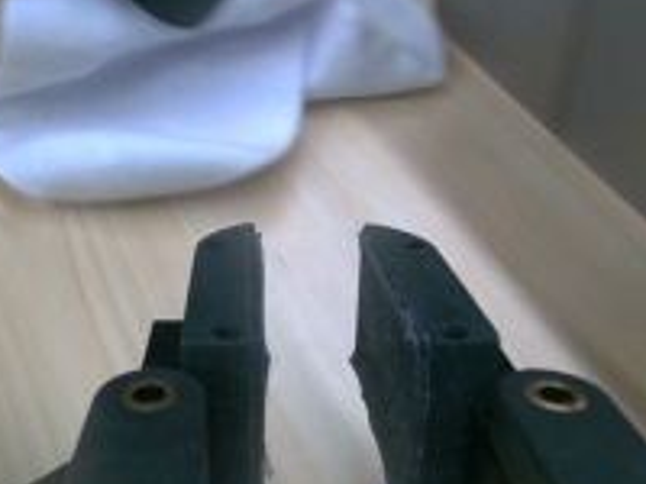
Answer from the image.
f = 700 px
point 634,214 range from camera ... 15.8 cm
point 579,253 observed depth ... 15.5 cm
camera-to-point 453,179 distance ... 16.9 cm
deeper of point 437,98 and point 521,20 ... point 437,98
